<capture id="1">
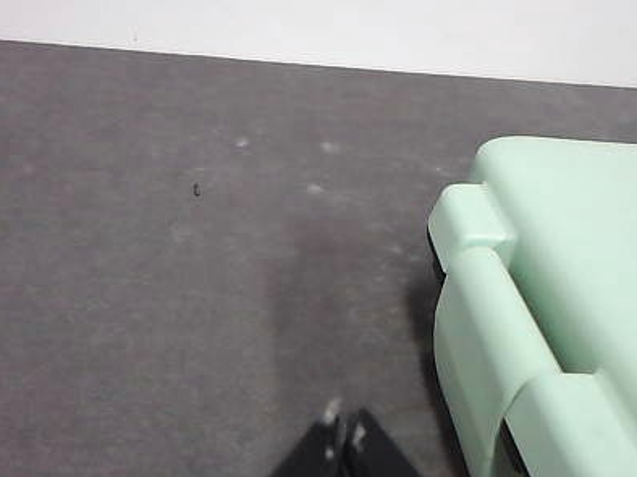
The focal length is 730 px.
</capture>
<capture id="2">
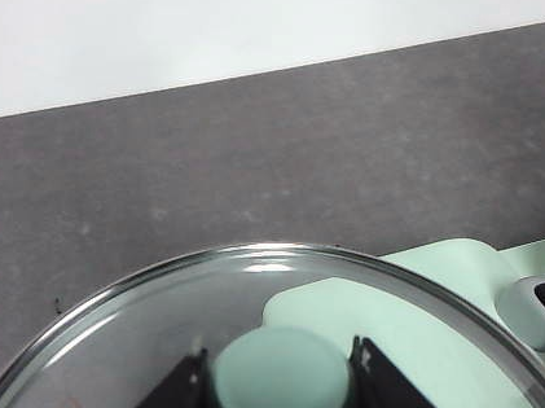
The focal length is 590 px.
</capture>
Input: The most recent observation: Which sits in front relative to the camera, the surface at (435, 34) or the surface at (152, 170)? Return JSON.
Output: {"estimate": "surface at (152, 170)"}
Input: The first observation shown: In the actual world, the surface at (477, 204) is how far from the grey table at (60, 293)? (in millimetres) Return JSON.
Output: {"estimate_mm": 199}
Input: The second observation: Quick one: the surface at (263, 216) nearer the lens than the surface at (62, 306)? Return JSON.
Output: {"estimate": false}
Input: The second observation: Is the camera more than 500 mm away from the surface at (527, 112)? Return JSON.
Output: {"estimate": true}
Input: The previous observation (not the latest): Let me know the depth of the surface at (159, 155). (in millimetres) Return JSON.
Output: {"estimate_mm": 498}
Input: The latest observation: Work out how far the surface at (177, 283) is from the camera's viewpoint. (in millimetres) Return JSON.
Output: {"estimate_mm": 180}
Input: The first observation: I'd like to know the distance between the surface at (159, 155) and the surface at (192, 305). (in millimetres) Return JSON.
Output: {"estimate_mm": 172}
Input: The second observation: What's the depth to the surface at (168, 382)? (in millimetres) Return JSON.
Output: {"estimate_mm": 101}
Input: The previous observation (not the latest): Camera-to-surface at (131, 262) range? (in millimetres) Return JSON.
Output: {"estimate_mm": 384}
